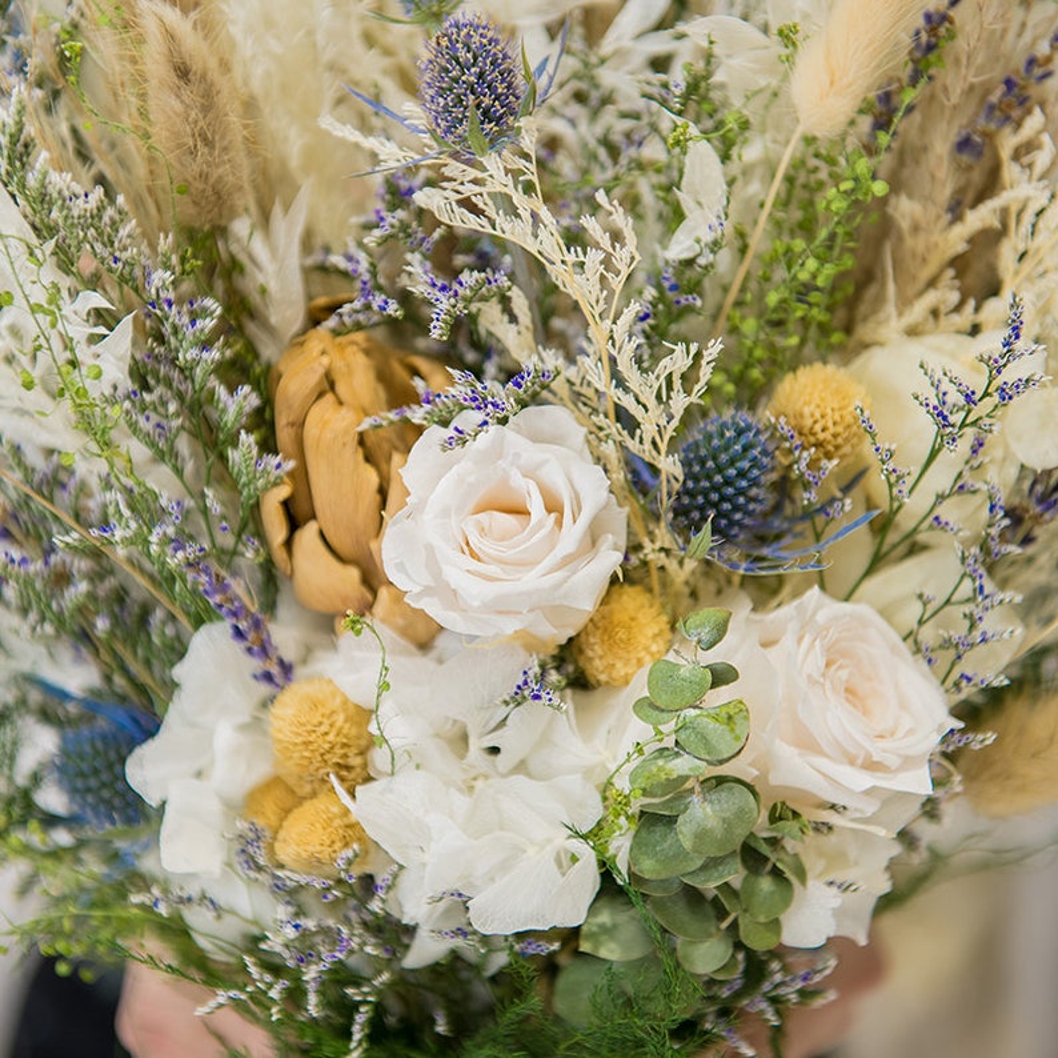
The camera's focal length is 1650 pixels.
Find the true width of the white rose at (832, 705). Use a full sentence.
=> For the white rose at (832, 705), the width is 5.4 cm.
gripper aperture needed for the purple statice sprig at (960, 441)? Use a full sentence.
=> The real-world width of the purple statice sprig at (960, 441) is close to 3.6 cm.
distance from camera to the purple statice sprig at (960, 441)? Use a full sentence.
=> Seen from the camera, the purple statice sprig at (960, 441) lies at a depth of 38.0 cm.
